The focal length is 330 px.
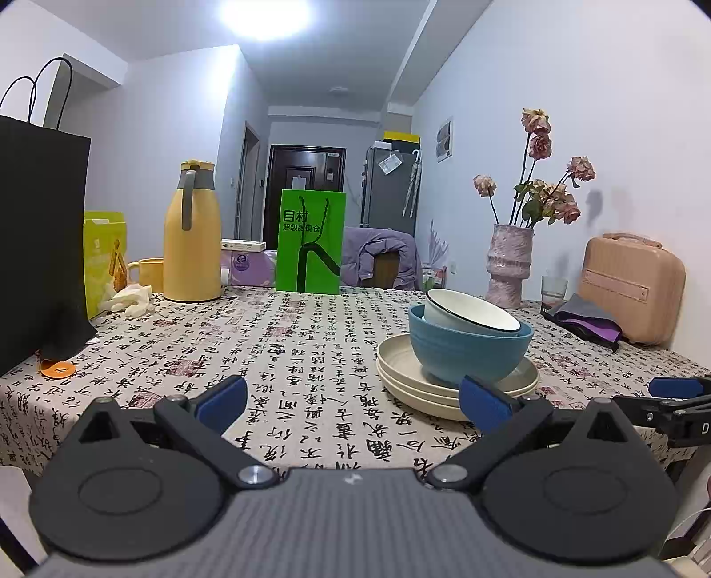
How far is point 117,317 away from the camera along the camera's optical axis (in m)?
0.52

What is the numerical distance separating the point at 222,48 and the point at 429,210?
2.79m

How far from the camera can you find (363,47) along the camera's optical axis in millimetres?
2726

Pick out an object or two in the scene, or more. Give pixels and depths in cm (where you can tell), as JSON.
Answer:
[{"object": "black paper bag", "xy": [40, 249]}, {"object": "blue bowl", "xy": [467, 351], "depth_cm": 31.0}]

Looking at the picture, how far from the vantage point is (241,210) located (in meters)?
4.19

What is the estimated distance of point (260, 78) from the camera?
11.436ft

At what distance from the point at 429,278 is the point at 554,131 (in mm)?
1462

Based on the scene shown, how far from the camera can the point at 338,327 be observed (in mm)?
622

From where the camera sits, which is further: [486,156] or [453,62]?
[453,62]

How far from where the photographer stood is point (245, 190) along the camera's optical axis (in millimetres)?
4256

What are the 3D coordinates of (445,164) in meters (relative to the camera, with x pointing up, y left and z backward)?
(1.123, -0.786, -2.615)

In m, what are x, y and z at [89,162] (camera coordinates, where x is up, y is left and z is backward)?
(1.476, 2.939, -2.595)

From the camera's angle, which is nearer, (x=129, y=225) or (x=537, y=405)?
(x=537, y=405)

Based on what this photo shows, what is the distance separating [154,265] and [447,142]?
2490mm

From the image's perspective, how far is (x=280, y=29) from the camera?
7.751 feet

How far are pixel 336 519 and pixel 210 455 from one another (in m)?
0.03

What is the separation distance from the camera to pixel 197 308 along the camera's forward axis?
64.3 cm

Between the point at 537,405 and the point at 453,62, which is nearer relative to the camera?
the point at 537,405
